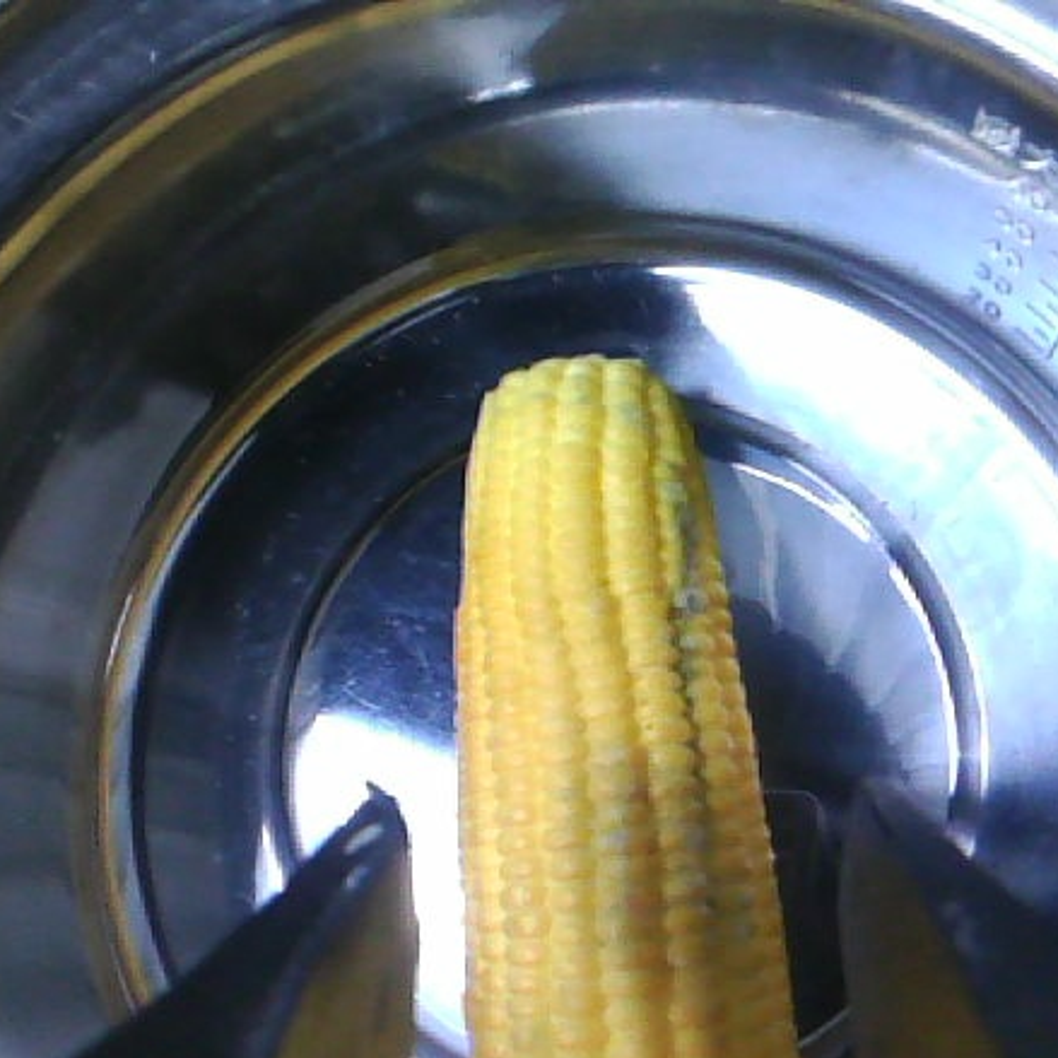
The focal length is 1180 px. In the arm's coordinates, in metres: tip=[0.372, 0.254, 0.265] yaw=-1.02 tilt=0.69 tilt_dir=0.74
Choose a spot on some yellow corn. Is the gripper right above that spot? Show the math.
Yellow corn: at (601, 796)
Spot straight below the gripper: (677, 888)
Gap right in the image ≈ -0.010 m
Gap up in the image ≈ 0.013 m
Image right, in the arm's axes = (cos(yaw), sin(yaw)) = (cos(-1.02), sin(-1.02)) = (0.523, -0.852)
Image up, in the arm's axes = (-sin(yaw), cos(yaw)) = (0.852, 0.523)
Move = gap right × image right + gap up × image up = -0.010 × (0.523, -0.852) + 0.013 × (0.852, 0.523) = (0.006, 0.015) m
New position = tip + move = (0.372, 0.254) + (0.006, 0.015) = (0.378, 0.269) m
Distance to move = √(0.006² + 0.015²) = 0.016 m
Lined up (within 0.02 m)? 0.016 < 0.02, so yes
